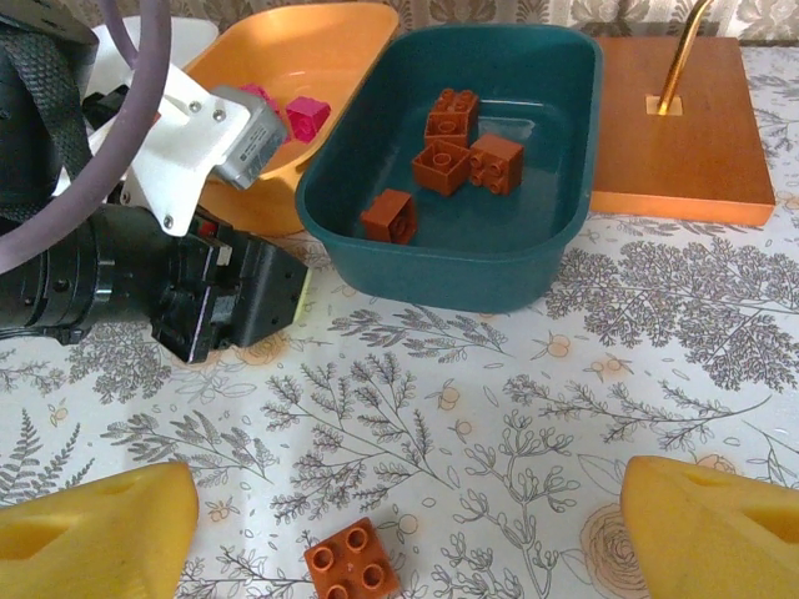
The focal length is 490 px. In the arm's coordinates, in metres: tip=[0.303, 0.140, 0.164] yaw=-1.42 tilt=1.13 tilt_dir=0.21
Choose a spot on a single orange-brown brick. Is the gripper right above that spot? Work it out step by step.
Single orange-brown brick: pixel (353, 562)
Going straight down, the gripper lands: below the image
Gap right in the image ≈ -0.040 m
Gap up in the image ≈ 0.013 m
Image right, in the arm's axes = (cos(yaw), sin(yaw)) = (cos(-1.42), sin(-1.42)) = (0.150, -0.989)
Image up, in the arm's axes = (-sin(yaw), cos(yaw)) = (0.989, 0.150)
Move = gap right * image right + gap up * image up = -0.040 * (0.150, -0.989) + 0.013 * (0.989, 0.150) = (0.007, 0.042) m
Goal = tip + move = (0.303, 0.140) + (0.007, 0.042) = (0.310, 0.182) m
Distance to move = sqrt(0.007^2 + 0.042^2) = 0.043 m
Lined up (within 0.02 m)? 0.043 >= 0.02, so no
